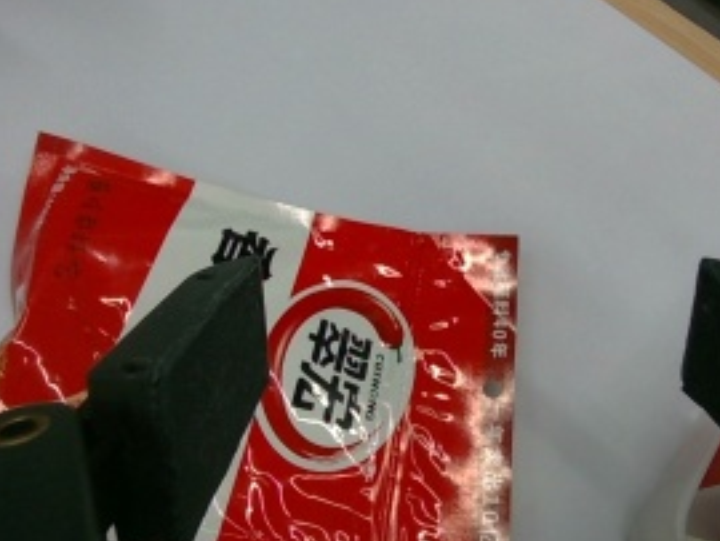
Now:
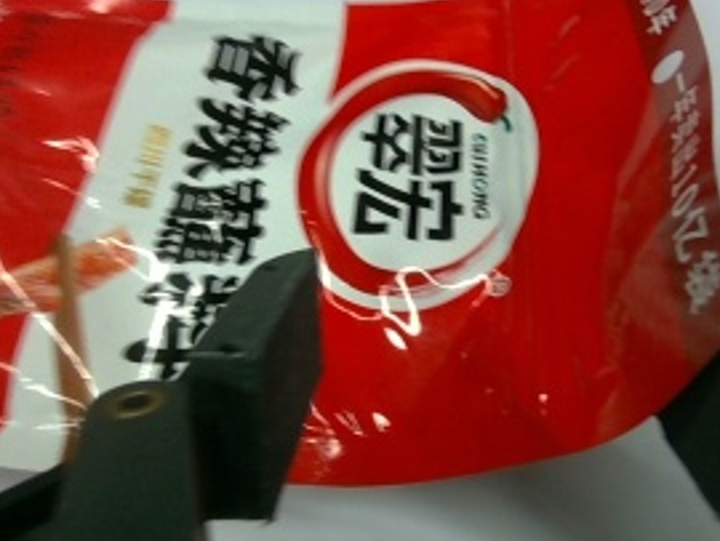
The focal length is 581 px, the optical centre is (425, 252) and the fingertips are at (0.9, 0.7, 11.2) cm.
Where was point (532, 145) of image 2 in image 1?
[410, 375]
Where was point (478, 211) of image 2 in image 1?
[368, 414]
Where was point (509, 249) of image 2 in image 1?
[380, 447]
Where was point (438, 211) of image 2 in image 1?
[345, 406]
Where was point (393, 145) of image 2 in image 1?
[326, 347]
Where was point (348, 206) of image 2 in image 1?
[291, 385]
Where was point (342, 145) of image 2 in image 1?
[295, 336]
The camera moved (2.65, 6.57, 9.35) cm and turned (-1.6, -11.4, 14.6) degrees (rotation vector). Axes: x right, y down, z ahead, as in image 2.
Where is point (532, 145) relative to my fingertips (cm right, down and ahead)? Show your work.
In image 1: (410, 375)
Lens distortion: small
Corrected for the turn = (410, 375) rotated by (1.6, 11.4, -14.6) degrees = (555, 346)
Shift in y = 346 − 145 = 201 px
Pixels from centre = 346 − 252 = 94 px
Depth = (focal length × move down − pixels from centre × move ahead) / shift = (581 × 6.57 − 94 × 9.35) / 201 = (3817.17 − 878.9) / 201 = 2938.27 / 201 = 14.6 cm
Right of the camera = (x − centre x) × depth / focal length = (532 − 425) × 14.6 / 581 = 2.7 cm
Down from the camera = (y − centre y) × depth / focal length = (145 − 252) × 14.6 / 581 = -2.7 cm
From the fingertips = (right, down, depth) − fingertips = (2.7, -2.7, 14.6) − (0.9, 0.7, 11.2) = (1.8, -3.4, 3.4) cm
Would closing now pinch that exact spot? no
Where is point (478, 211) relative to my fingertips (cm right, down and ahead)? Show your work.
In image 1: (368, 414)
Lens distortion: small
Corrected for the turn = (368, 414) rotated by (1.6, 11.4, -14.6) degrees = (523, 392)
Shift in y = 392 − 211 = 181 px
Pixels from centre = 392 − 252 = 140 px
Depth = (focal length × move down − pixels from centre × move ahead) / shift = (581 × 6.57 − 140 × 9.35) / 181 = (3817.17 − 1309) / 181 = 2508.17 / 181 = 13.9 cm
Right of the camera = (x − centre x) × depth / focal length = (478 − 425) × 13.9 / 581 = 1.3 cm
Down from the camera = (y − centre y) × depth / focal length = (211 − 252) × 13.9 / 581 = -1.0 cm
From the fingertips = (right, down, depth) − fingertips = (1.3, -1.0, 13.9) − (0.9, 0.7, 11.2) = (0.4, -1.7, 2.7) cm
Would closing now pinch that exact spot? no
